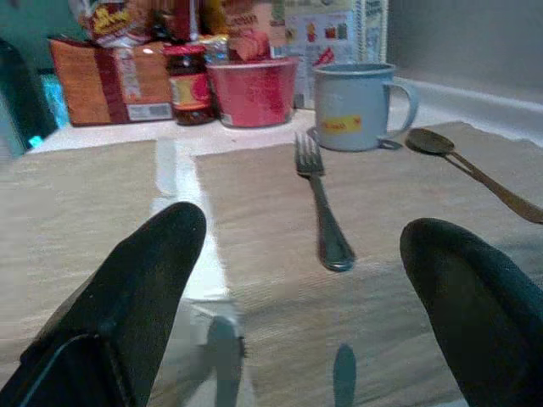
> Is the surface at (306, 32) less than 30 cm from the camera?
Nope
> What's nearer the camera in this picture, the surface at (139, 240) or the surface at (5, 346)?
surface at (139, 240)
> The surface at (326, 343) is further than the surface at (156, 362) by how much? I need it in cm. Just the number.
13.0
